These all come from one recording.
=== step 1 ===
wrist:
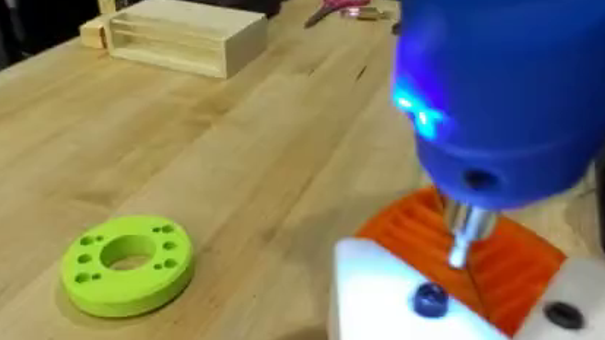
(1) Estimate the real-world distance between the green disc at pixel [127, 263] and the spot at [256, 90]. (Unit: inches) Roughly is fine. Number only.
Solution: 12
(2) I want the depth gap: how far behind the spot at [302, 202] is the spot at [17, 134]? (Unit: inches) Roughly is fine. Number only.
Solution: 3
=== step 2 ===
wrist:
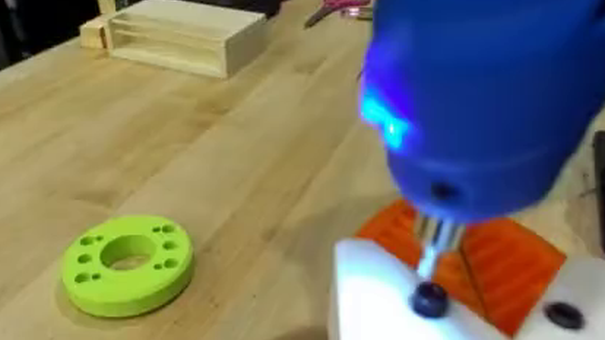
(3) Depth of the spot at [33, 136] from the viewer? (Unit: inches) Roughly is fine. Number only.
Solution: 21
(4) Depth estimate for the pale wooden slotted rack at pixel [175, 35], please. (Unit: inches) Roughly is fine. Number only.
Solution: 27
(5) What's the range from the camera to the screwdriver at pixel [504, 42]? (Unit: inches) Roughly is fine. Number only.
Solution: 3
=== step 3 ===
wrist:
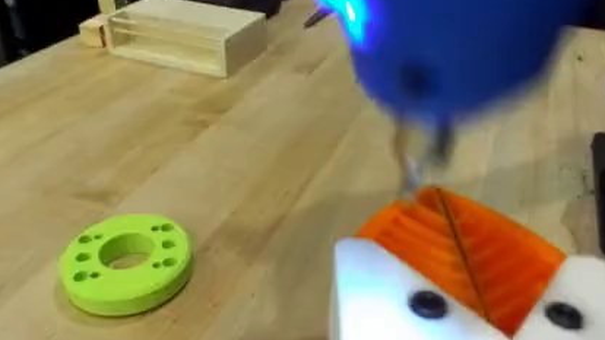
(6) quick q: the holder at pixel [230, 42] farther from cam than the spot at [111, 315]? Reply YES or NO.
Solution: YES
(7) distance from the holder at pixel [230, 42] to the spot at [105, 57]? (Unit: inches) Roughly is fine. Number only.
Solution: 7
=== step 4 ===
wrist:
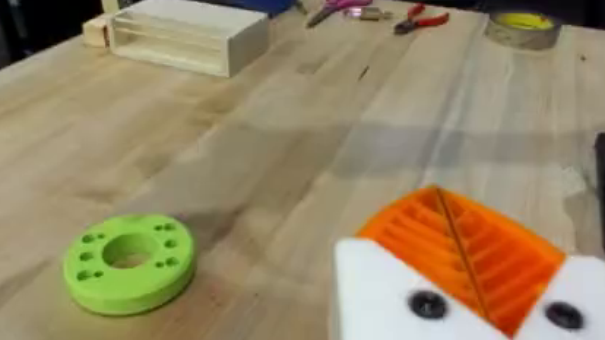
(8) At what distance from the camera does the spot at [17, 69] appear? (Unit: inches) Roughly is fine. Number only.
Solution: 27
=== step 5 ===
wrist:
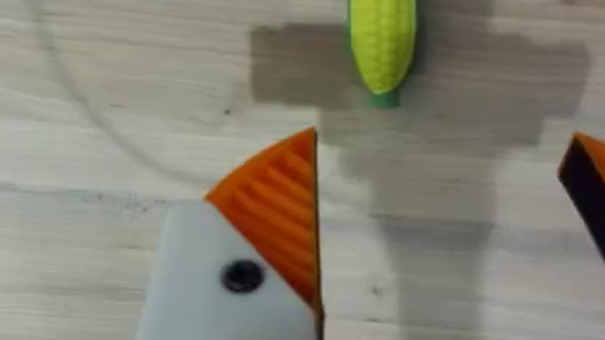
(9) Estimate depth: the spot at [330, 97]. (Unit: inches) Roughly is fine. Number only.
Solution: 12
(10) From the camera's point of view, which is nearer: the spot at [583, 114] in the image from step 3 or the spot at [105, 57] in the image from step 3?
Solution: spot at [583, 114] in the image from step 3
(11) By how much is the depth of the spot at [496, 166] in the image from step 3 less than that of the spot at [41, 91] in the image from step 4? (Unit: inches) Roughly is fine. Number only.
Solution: 4
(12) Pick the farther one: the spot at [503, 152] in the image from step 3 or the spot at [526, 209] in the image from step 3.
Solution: spot at [503, 152] in the image from step 3
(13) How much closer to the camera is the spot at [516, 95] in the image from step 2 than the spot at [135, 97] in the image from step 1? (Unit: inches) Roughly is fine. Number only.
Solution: 21
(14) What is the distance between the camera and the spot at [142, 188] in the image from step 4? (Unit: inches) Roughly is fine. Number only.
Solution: 19
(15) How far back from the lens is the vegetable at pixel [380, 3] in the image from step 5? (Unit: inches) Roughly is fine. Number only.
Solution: 9
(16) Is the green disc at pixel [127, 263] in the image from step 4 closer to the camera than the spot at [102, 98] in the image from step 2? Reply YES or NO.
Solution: YES
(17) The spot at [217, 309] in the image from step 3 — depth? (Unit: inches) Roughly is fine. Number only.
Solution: 14
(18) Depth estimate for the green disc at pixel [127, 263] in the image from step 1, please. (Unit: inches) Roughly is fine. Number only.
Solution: 15
